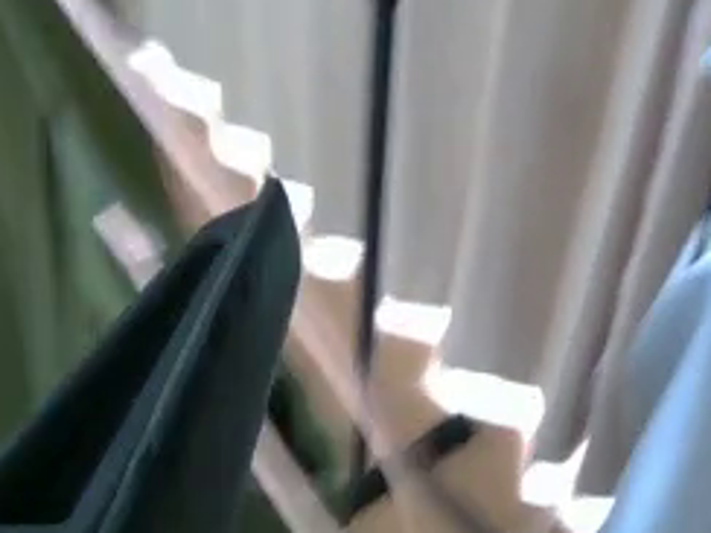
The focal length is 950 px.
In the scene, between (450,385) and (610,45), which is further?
(450,385)

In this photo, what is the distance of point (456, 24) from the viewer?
1.03m

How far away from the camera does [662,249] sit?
0.94m

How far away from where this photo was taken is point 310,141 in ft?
4.54

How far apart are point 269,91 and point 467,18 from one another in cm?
44.6

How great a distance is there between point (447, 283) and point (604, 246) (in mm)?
361

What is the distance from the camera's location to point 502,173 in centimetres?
109.3

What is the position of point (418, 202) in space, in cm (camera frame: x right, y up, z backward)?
(8.5, 8.3, -124.5)

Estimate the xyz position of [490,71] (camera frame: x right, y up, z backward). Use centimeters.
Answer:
(14.8, 21.2, -102.4)

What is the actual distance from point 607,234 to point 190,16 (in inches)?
29.83

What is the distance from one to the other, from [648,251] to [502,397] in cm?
45.6

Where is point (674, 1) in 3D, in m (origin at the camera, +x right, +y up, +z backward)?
(0.268, 0.227, -0.769)

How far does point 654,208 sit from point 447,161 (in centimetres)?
32.8

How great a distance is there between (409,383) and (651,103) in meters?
0.66

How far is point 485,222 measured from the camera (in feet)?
3.85

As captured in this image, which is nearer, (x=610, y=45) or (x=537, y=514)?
(x=610, y=45)

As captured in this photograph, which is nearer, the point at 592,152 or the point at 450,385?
the point at 592,152

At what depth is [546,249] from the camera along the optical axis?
110.5cm

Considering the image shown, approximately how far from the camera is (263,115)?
1.46 meters

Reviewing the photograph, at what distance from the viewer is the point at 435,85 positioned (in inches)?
43.33

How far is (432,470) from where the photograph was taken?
4.302 feet
